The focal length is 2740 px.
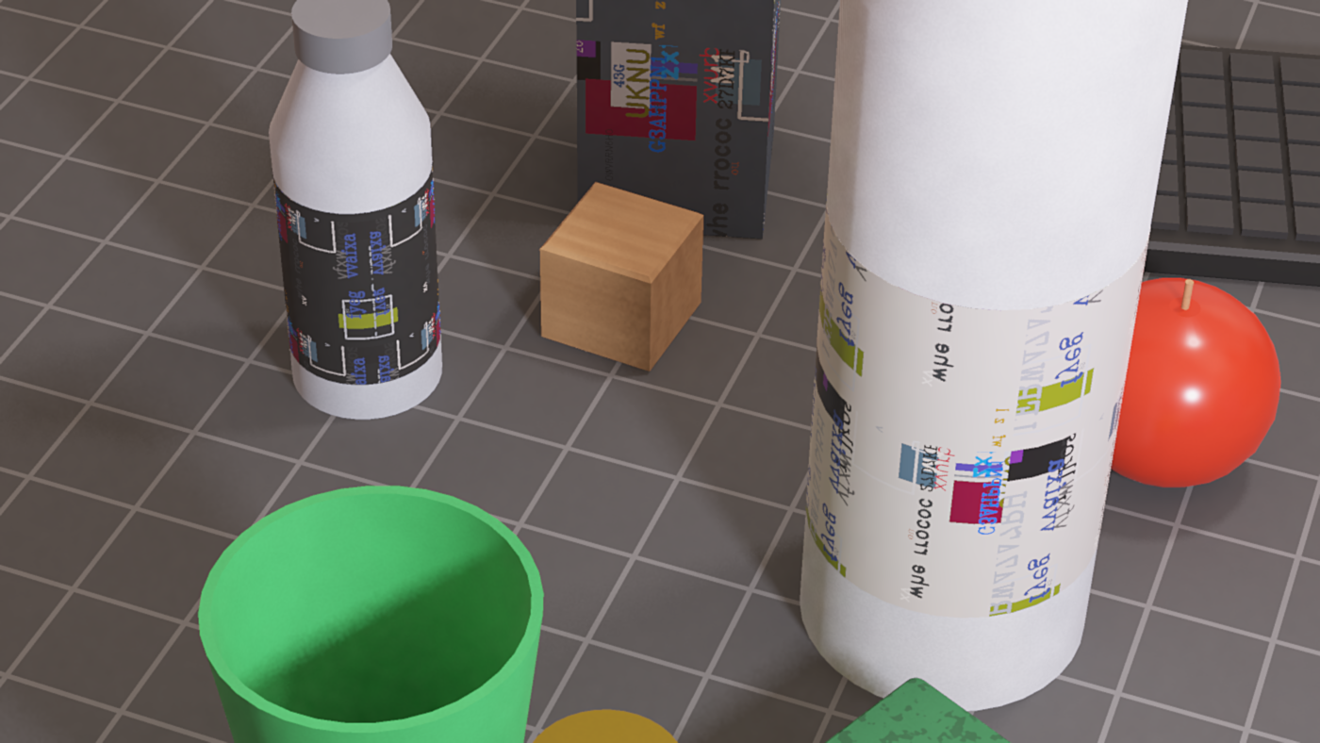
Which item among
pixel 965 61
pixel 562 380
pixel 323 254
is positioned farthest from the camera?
pixel 562 380

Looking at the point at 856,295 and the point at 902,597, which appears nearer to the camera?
the point at 856,295

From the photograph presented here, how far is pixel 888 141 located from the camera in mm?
697

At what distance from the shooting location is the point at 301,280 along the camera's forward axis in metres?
0.880

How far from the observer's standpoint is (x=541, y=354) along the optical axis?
93.7cm

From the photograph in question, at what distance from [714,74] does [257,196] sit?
180 mm

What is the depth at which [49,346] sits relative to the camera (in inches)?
36.89

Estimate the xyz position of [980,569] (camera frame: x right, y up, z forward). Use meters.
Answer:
(0.091, -0.056, 0.777)

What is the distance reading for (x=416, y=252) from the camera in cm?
87.8

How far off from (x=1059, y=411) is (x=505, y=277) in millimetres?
281

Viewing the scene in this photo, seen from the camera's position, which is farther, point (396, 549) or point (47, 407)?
point (47, 407)

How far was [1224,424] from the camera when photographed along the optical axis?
2.799 feet

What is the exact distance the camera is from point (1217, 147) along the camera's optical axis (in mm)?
1005

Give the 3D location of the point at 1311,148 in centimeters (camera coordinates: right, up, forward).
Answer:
(23.9, 8.2, 100.5)

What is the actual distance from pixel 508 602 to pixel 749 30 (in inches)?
11.10

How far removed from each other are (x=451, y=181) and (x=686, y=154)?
98mm

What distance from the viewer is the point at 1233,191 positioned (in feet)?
3.246

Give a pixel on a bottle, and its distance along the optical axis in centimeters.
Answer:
(355,217), 85.6 centimeters
